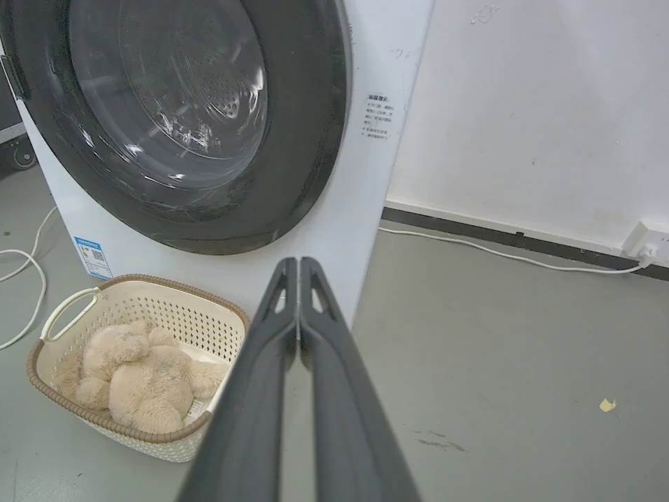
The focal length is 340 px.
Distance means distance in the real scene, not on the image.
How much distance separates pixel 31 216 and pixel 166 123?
2.540ft

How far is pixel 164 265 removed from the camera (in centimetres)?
62.6

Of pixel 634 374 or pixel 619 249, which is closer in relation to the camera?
pixel 634 374

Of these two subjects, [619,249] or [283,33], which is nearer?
[283,33]

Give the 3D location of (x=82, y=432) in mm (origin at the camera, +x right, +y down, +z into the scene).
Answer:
(-410, 299, 503)

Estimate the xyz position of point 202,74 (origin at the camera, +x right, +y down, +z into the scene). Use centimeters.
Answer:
(-17.9, -24.1, 44.0)

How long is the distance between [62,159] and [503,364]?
35.22 inches

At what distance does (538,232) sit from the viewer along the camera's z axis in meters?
0.995

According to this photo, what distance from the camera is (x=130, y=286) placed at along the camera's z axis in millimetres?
577

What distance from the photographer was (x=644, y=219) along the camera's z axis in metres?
0.927

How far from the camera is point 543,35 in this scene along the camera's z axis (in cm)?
74.2

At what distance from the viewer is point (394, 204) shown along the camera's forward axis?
1041mm

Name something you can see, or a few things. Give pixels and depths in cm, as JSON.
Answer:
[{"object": "door", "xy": [305, 140], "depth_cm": 37.5}]

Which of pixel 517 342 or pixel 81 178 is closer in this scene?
pixel 81 178

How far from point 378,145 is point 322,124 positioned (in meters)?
0.079

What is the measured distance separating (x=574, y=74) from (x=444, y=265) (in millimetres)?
505

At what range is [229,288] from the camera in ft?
2.023

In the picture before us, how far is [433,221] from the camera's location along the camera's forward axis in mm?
1048
